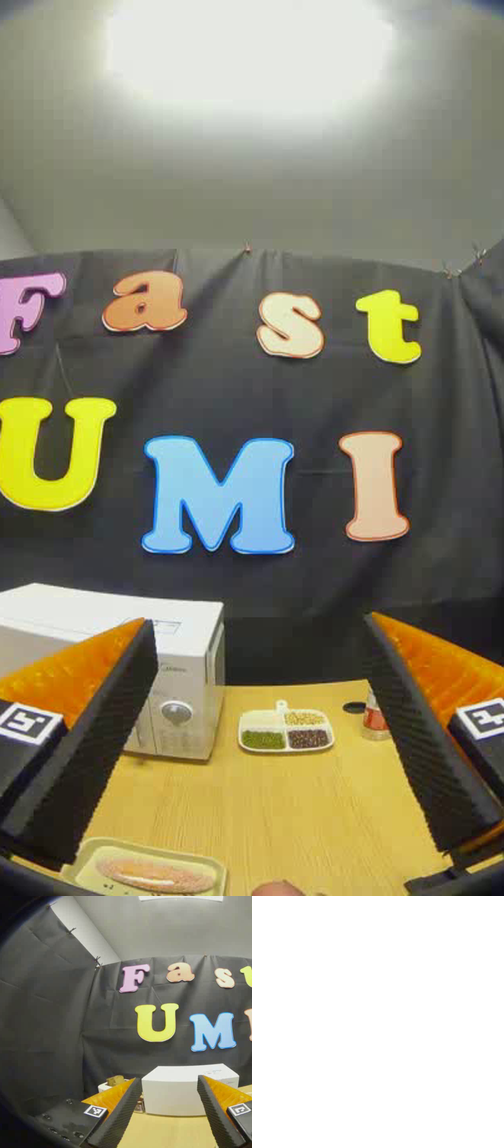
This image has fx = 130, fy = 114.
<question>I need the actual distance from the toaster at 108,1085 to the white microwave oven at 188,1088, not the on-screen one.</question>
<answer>449 mm.</answer>
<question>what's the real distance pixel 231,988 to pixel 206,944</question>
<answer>1766 mm.</answer>
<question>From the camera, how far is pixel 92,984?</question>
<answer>1343 mm.</answer>
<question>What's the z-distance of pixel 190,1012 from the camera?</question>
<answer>903 mm.</answer>
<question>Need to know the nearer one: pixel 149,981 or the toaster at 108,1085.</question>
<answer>The toaster at 108,1085.</answer>
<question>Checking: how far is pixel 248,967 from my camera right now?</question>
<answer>770 mm.</answer>
